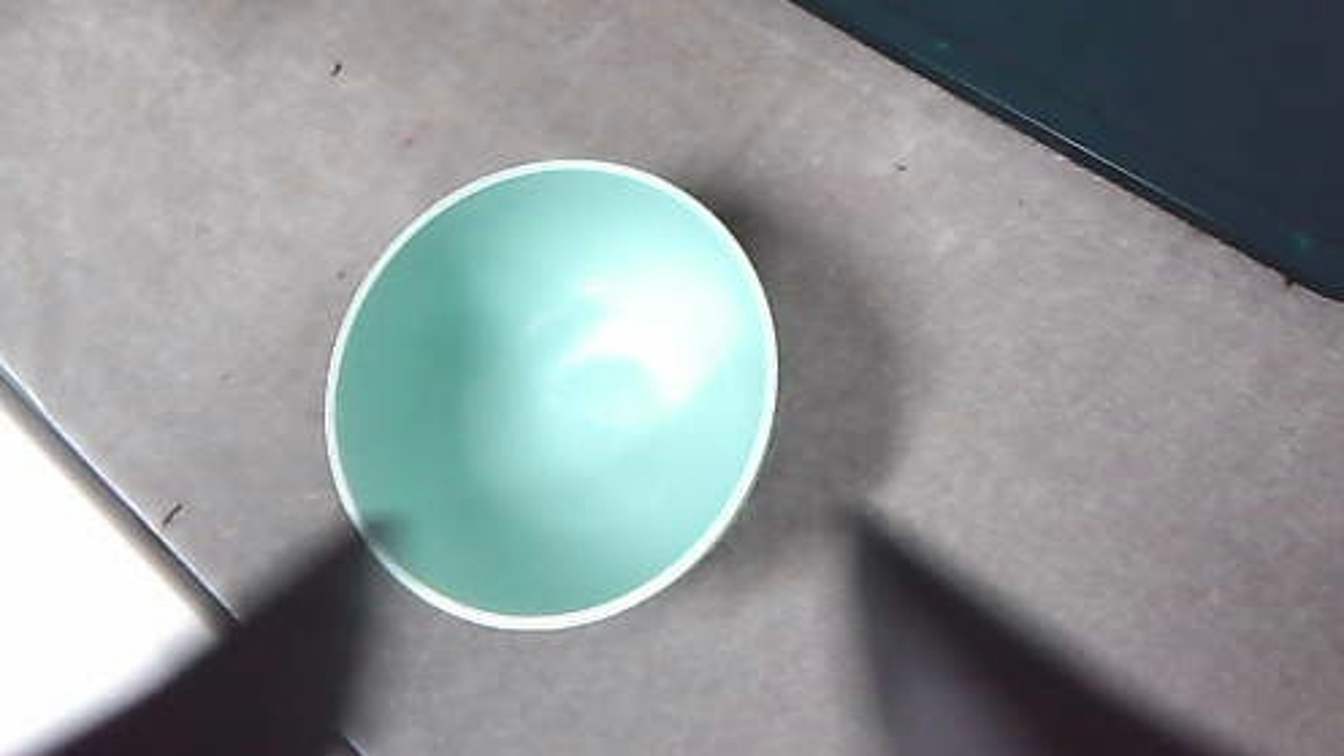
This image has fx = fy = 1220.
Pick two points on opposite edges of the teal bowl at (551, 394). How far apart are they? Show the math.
True span ≈ 12.1 cm
Edge pixels: (551, 163), (551, 630)
Span in pixels = 630 - 163 = 467 px
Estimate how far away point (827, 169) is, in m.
0.364
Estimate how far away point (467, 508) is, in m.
0.336
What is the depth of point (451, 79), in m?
0.414
